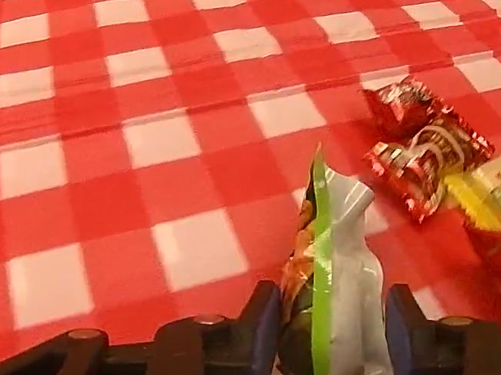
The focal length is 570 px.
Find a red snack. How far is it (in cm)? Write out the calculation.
Position in the image: (403, 106)
Opposite edges: (374, 122), (423, 84)
Span in the image = √((423 − 374)² + (122 − 84)²) = 62 px
Physical span ≈ 2.8 cm
Distance from the camera = focal length × physical span ÷ span in the image = 570 × 2.8 ÷ 62 = 25.7 cm
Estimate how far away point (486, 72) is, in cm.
29.2
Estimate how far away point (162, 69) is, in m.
0.26
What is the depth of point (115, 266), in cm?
18.5
